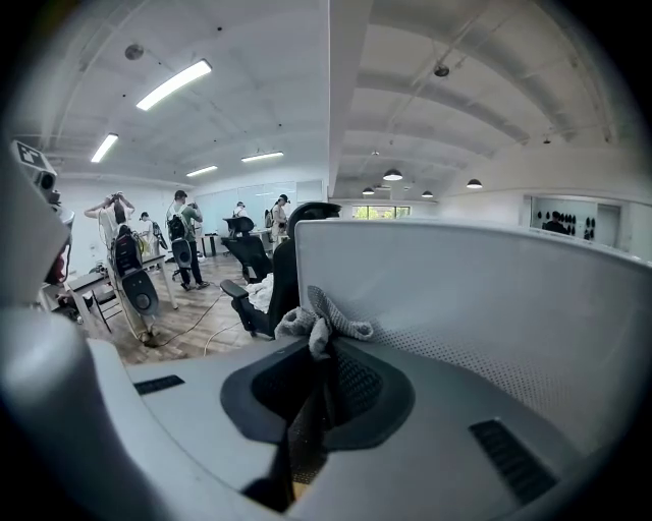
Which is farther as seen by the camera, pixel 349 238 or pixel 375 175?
pixel 375 175

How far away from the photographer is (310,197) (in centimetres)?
518.3

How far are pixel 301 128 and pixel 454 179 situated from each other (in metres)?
5.843

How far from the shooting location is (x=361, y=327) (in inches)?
3.94

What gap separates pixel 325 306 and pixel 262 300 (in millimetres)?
1006

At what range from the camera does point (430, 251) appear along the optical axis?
0.063m

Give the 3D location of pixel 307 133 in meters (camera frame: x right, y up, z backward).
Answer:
(-0.518, 3.669, -3.736)

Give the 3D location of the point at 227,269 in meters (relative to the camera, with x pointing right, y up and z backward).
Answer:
(-2.390, -0.223, -3.434)

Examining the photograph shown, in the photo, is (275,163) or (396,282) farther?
(275,163)

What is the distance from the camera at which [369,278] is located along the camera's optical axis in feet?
0.328

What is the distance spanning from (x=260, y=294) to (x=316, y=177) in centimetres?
493.1

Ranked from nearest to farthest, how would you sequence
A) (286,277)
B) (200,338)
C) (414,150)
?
(286,277)
(200,338)
(414,150)

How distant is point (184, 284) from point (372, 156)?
246.64 inches

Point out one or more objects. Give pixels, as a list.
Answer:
- crumpled grey cloth [323,323]

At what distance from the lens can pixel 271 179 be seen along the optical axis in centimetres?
477.9

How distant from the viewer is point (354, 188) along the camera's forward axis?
5837 millimetres

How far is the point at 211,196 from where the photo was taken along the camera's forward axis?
15.354ft

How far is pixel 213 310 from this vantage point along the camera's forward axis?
1.712 meters
